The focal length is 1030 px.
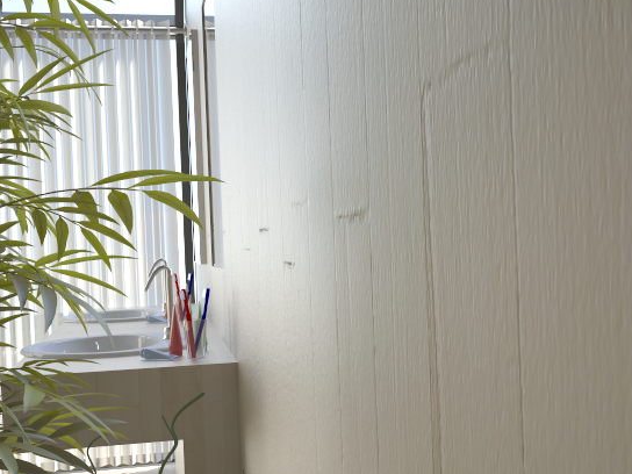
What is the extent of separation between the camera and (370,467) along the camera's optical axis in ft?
3.00

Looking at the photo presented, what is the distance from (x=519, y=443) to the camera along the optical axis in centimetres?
52

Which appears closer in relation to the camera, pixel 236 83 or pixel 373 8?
pixel 373 8

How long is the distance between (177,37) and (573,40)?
4.76 metres

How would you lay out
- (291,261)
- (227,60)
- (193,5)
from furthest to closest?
(193,5)
(227,60)
(291,261)

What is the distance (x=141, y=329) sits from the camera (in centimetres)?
357

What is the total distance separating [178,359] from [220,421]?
214mm

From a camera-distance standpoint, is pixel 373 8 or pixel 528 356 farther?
pixel 373 8

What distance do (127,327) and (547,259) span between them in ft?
10.9

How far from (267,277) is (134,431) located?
90 centimetres

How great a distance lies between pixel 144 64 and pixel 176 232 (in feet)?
2.64

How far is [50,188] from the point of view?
4879 millimetres

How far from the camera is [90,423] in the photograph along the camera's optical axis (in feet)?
3.49

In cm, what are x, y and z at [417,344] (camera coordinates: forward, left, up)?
(72, -7, -8)

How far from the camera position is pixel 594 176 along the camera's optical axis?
0.42 metres

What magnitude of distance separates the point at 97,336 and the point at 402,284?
260 centimetres

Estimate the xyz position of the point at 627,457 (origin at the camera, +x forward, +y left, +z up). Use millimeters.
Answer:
(392, -122, -87)

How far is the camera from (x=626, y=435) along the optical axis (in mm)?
393

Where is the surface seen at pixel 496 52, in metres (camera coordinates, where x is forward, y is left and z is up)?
(0.53, -0.09, 0.10)

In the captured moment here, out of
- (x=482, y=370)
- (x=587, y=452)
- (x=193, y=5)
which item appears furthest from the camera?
(x=193, y=5)

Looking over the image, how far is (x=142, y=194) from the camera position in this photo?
4.92 meters

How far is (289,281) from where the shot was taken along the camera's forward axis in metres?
1.44
